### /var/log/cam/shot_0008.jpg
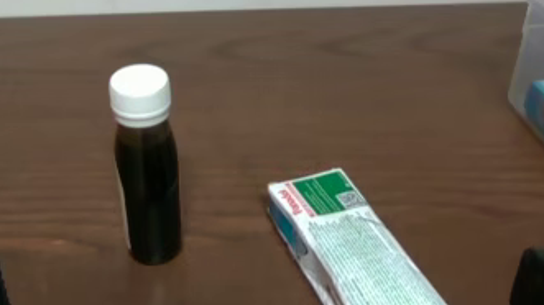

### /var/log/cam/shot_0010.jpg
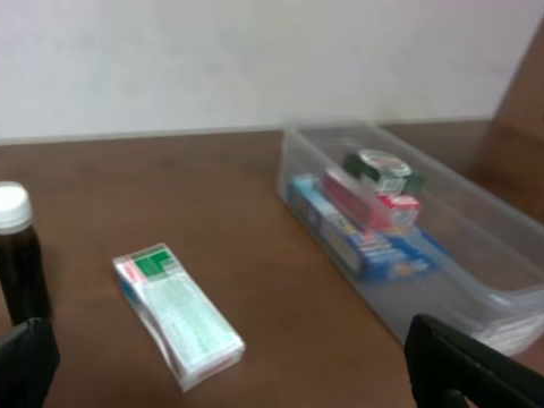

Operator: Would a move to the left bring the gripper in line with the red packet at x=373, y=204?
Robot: No.
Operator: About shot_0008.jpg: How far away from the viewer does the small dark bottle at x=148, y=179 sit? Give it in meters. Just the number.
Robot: 0.273
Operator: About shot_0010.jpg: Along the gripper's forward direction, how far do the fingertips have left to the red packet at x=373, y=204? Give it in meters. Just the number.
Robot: 0.211
